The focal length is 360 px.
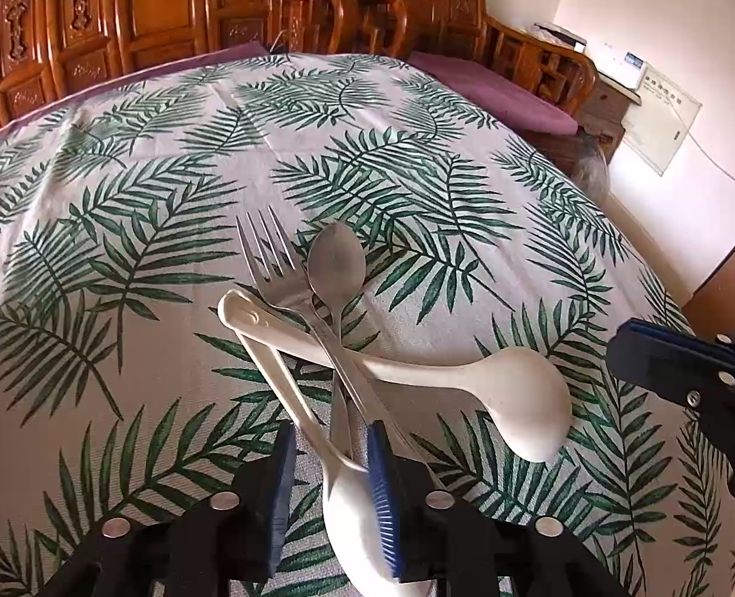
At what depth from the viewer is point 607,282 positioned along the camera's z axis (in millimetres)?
236

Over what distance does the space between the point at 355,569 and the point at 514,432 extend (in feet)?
0.268

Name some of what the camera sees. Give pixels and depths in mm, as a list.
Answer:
- steel fork (269, 260): 185 mm

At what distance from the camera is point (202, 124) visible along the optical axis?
28.0 centimetres

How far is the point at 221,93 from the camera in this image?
13.16 inches

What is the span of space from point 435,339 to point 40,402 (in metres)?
0.195

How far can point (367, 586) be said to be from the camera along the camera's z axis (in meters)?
0.092

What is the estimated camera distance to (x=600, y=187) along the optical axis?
1.339 metres

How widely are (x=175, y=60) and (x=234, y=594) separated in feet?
3.837

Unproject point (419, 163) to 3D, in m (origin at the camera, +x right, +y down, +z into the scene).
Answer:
(0.043, -0.109, 0.276)

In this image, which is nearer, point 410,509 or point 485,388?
point 410,509

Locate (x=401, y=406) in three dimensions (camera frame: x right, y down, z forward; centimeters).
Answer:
(1.5, 4.5, 14.7)

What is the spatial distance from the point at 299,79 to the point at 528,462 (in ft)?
1.466

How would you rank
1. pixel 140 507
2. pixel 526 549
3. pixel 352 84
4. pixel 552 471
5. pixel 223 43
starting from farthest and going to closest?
1. pixel 223 43
2. pixel 352 84
3. pixel 552 471
4. pixel 140 507
5. pixel 526 549

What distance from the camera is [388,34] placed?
2.077 feet

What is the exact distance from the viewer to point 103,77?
0.699 m

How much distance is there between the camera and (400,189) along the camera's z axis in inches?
9.77

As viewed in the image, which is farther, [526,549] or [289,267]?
[289,267]
